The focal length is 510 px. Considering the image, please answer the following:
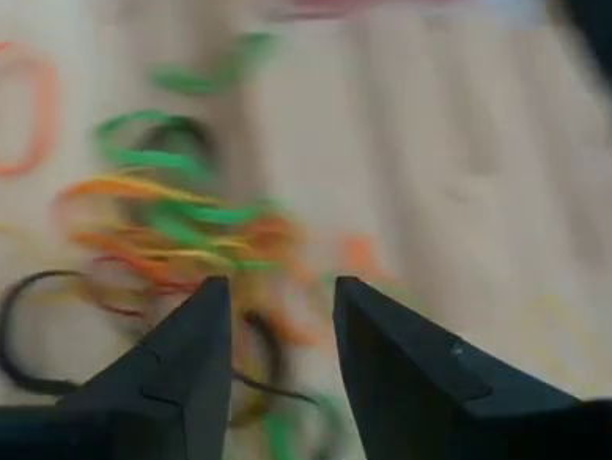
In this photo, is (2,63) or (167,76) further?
(167,76)

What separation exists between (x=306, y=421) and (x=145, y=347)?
196 mm

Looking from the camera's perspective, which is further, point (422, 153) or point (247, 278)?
point (422, 153)

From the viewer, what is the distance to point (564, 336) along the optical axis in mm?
326

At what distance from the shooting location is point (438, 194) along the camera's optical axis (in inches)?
12.33

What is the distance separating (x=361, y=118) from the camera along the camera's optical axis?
0.304m

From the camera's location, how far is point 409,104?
321mm

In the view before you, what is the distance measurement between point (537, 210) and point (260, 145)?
185mm

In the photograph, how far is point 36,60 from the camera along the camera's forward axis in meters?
0.234

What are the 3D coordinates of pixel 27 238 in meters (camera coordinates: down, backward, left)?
(0.004, -0.216, 0.126)

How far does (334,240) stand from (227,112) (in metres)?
0.089

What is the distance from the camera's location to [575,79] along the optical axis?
1.264ft

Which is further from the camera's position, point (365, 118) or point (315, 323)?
point (365, 118)

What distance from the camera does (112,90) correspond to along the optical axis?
0.809ft

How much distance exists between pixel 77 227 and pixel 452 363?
0.653 ft

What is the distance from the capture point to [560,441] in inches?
1.88

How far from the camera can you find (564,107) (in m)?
0.374

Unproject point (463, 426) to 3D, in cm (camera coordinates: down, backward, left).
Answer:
(2.2, -6.2, -1.8)

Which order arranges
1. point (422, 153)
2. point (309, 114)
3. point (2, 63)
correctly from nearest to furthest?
point (2, 63), point (309, 114), point (422, 153)

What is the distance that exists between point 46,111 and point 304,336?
168 millimetres

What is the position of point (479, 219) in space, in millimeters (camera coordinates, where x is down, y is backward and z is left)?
(-7, -321, -102)

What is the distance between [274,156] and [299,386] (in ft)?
0.389

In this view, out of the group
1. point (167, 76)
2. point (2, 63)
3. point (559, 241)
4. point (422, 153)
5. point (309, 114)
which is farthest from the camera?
point (559, 241)
